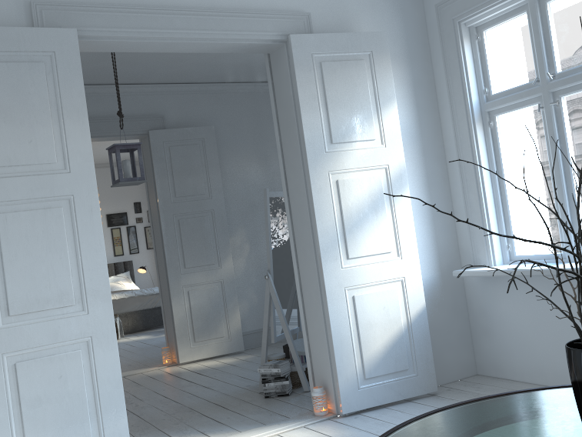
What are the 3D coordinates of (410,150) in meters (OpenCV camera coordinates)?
(0.81, -0.46, 4.60)

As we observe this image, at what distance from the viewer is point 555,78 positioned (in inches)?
154

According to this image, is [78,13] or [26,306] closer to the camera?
[26,306]

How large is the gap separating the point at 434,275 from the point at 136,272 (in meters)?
8.62

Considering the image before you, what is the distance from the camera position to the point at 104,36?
3.68 metres

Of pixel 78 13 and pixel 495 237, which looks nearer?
pixel 78 13

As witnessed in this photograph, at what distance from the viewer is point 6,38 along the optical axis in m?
3.38

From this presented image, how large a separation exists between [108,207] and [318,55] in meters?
8.74

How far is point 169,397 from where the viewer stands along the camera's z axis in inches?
212

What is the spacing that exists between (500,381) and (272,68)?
2.51 meters

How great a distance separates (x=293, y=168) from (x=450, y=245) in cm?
125

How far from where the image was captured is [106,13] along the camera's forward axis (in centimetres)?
367

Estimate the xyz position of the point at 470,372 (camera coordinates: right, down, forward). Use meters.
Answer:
(1.24, 1.06, 4.68)

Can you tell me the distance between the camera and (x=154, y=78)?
6655 mm

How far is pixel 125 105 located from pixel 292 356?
129 inches

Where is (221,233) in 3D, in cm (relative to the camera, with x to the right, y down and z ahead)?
(-71, 15, 698)

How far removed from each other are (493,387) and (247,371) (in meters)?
2.36

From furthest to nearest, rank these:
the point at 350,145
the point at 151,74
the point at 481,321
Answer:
the point at 151,74
the point at 481,321
the point at 350,145

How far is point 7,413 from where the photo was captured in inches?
128

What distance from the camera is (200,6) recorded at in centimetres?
396

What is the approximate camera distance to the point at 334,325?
4.13 m

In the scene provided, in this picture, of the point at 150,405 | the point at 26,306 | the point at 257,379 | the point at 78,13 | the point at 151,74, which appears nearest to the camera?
the point at 26,306

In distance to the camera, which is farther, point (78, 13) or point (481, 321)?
point (481, 321)
